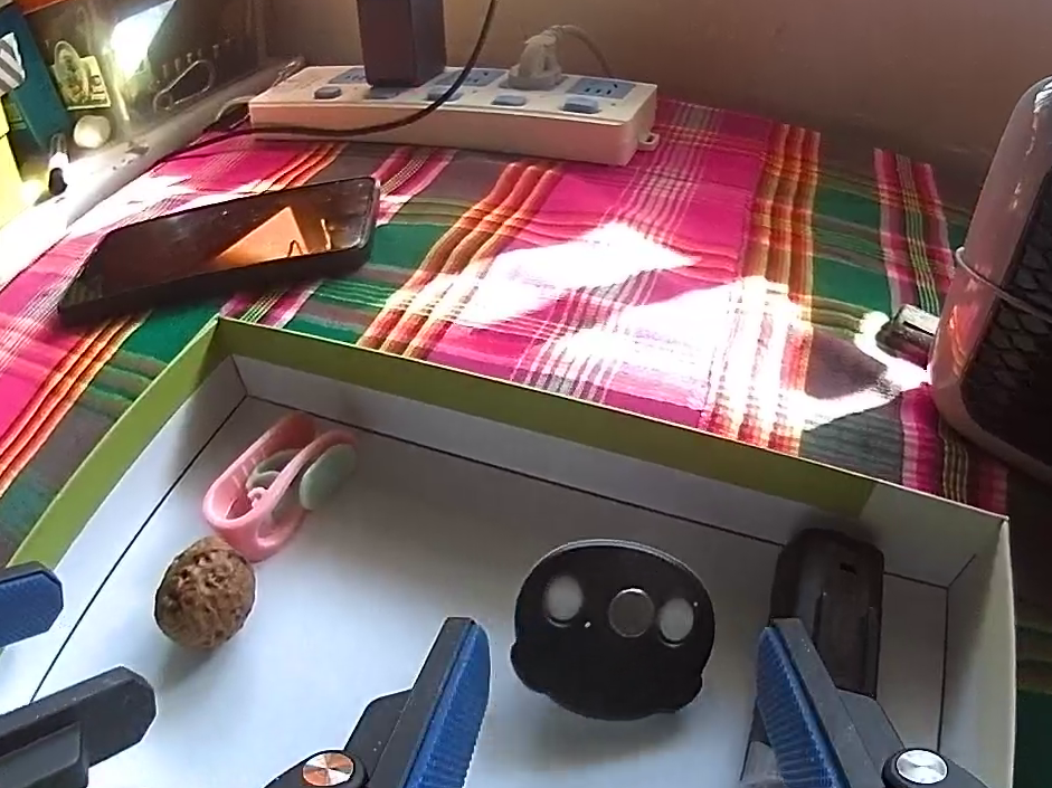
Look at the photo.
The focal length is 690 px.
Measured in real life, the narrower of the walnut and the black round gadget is the walnut.
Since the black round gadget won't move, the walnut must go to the right in the image to meet it.
